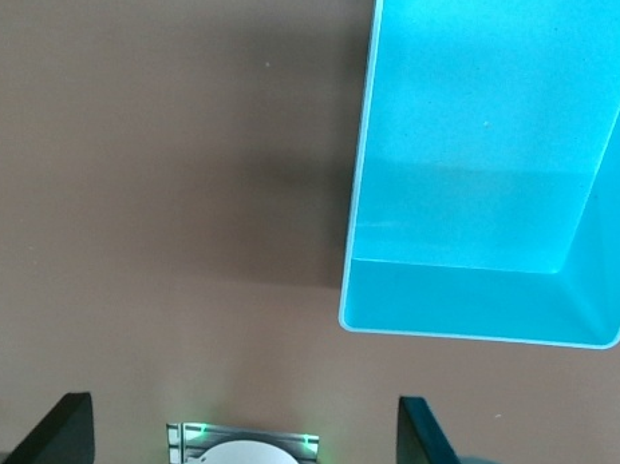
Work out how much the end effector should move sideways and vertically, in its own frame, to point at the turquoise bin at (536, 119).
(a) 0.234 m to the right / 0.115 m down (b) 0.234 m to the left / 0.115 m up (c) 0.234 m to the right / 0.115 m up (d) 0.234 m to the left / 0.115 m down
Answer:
(c) 0.234 m to the right / 0.115 m up
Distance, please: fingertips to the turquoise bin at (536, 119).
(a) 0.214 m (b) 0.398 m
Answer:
(b) 0.398 m
